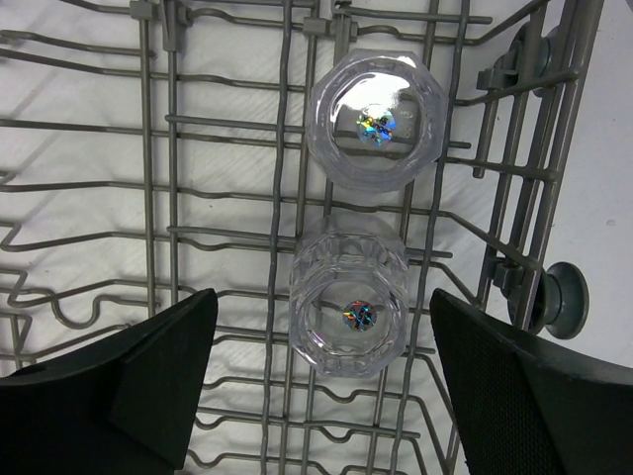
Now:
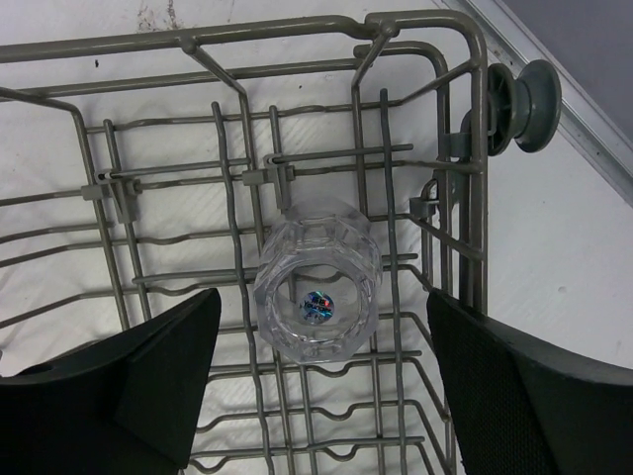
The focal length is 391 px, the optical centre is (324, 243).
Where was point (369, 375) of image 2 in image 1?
hidden
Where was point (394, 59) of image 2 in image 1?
out of view
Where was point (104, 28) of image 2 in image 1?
out of view
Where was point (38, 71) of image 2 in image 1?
out of view
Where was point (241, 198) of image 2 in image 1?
[296, 52]
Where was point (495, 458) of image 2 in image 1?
on the gripper
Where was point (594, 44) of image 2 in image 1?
out of view
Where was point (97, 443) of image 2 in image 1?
on the gripper
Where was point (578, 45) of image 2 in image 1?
out of view
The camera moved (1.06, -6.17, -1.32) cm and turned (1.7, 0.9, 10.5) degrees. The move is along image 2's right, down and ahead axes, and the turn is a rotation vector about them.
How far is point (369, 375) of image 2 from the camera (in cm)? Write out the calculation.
In image 1: hidden, so can't triangulate
Estimated depth ≈ 23.6 cm
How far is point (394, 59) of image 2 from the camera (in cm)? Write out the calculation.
In image 1: out of view, so can't triangulate
Estimated depth ≈ 19.6 cm
